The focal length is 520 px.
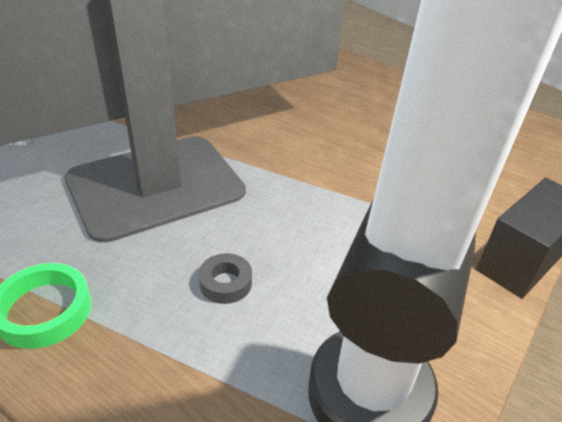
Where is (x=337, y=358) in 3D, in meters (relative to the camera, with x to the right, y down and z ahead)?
(0.054, 0.140, 0.494)

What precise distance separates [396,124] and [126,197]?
484mm

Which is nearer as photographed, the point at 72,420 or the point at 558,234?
the point at 72,420

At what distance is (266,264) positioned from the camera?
24.83 inches

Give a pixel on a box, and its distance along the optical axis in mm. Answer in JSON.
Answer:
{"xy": [525, 240], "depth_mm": 569}

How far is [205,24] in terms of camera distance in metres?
0.63

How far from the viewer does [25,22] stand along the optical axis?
52.8 cm

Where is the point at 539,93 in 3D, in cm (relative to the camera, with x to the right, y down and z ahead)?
(127.6, -58.0, 256.0)

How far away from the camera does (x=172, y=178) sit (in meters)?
0.71

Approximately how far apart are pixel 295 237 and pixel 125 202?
23.1 cm

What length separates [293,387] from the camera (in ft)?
1.66

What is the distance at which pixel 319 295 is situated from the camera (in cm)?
59.8

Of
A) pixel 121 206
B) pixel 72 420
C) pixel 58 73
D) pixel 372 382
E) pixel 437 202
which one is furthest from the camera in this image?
pixel 121 206

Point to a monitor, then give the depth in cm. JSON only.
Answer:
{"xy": [133, 79], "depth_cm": 59.5}

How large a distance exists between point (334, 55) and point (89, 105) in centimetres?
35.1

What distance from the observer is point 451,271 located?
344 millimetres

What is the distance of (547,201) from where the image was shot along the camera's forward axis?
61.1 centimetres

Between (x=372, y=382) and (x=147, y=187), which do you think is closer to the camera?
(x=372, y=382)

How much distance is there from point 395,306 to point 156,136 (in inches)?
16.48
